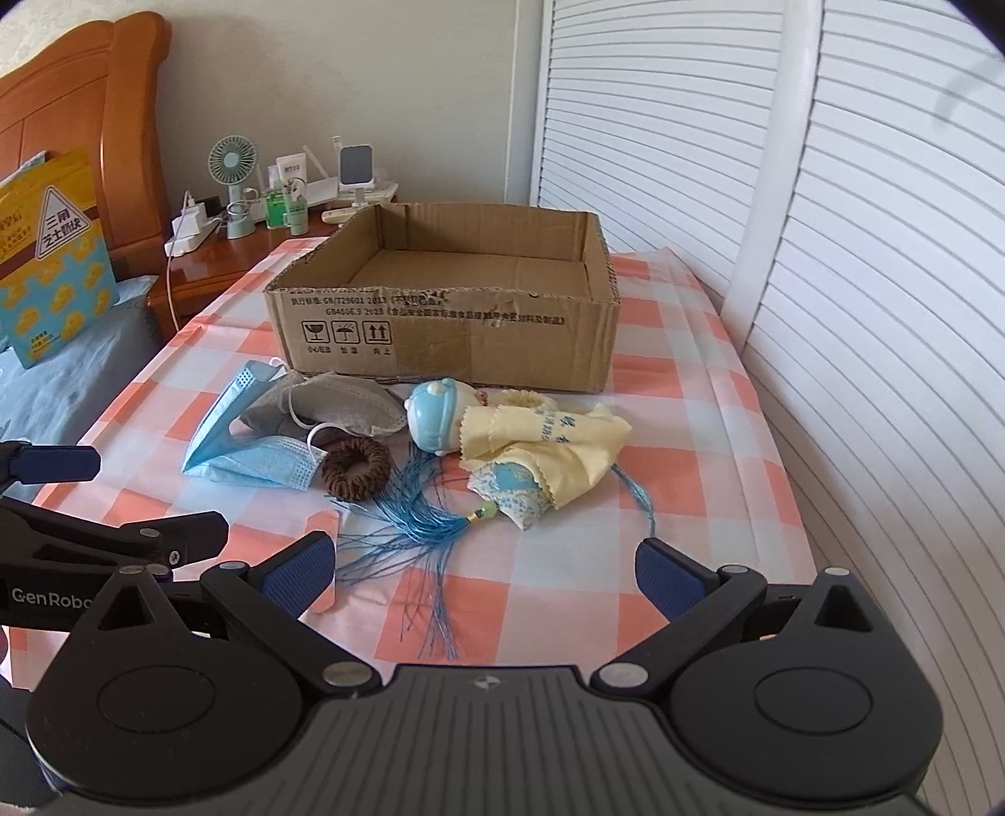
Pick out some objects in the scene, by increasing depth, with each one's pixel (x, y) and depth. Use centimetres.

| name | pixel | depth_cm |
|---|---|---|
| blue tassel | [418, 529] | 24.9 |
| yellow fabric pouch | [566, 454] | 25.5 |
| blue face mask | [213, 453] | 25.5 |
| blue round toy | [435, 410] | 27.0 |
| brown hair tie | [342, 454] | 27.5 |
| gray face mask | [295, 403] | 28.8 |
| cardboard box | [509, 295] | 29.0 |
| green desk fan | [232, 160] | 69.7 |
| white power strip | [190, 229] | 71.9 |
| clear plastic bottle | [276, 209] | 76.8 |

